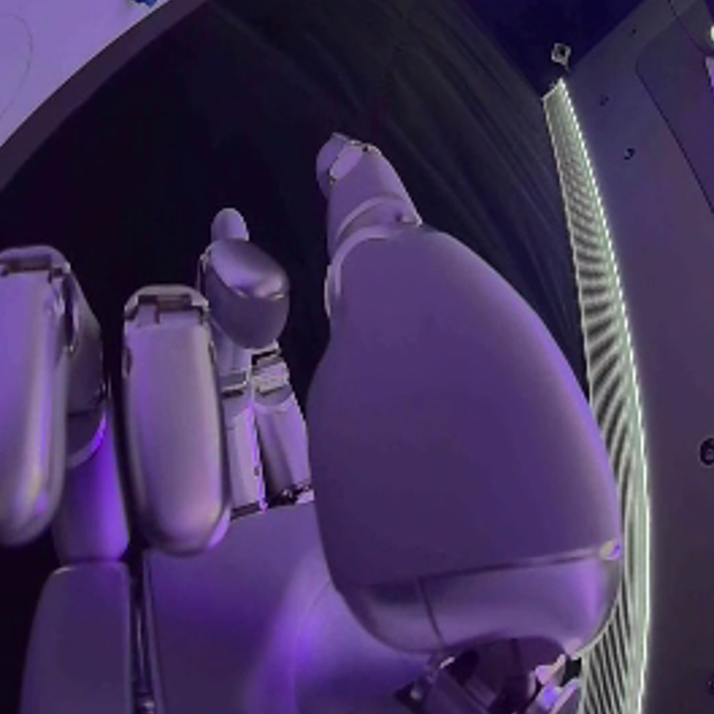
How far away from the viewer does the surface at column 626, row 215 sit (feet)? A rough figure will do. 5 feet
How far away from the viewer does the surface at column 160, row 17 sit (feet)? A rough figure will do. 1 foot
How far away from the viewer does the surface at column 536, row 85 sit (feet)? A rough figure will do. 8 feet
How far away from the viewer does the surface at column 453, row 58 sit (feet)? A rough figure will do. 5 feet
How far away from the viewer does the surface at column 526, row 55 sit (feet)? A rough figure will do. 8 feet
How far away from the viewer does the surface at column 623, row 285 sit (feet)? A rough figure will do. 5 feet
